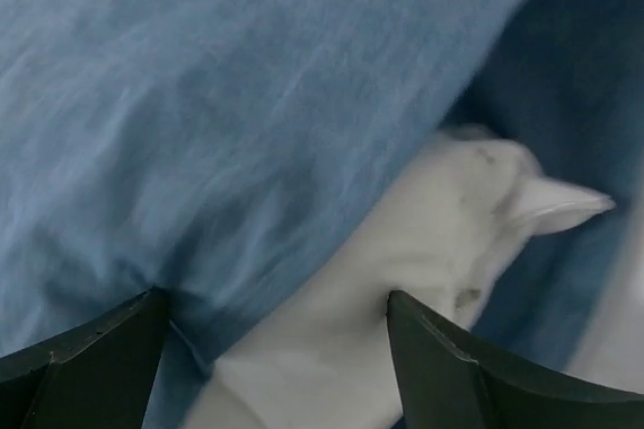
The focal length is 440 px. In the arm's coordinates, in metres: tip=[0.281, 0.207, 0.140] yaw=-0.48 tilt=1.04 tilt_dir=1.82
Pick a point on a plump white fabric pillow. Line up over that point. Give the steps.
Plump white fabric pillow: at (447, 228)
Where the gripper would land: (275, 298)
Error right in the picture ≈ 0.035 m
Error up in the picture ≈ 0.024 m
Picture right, in the arm's axes = (cos(yaw), sin(yaw)) = (cos(-0.48), sin(-0.48)) = (0.887, -0.462)
Picture up, in the arm's axes = (-sin(yaw), cos(yaw)) = (0.462, 0.887)
Move = error right × picture right + error up × picture up = 0.035 × (0.887, -0.462) + 0.024 × (0.462, 0.887) = (0.042, 0.005) m
Goal = tip + move = (0.281, 0.207) + (0.042, 0.005) = (0.323, 0.212) m
Length of the move = √(0.042² + 0.005²) = 0.042 m
Lined up before moving (within 0.02 m)? 0.042 ≥ 0.02, so no
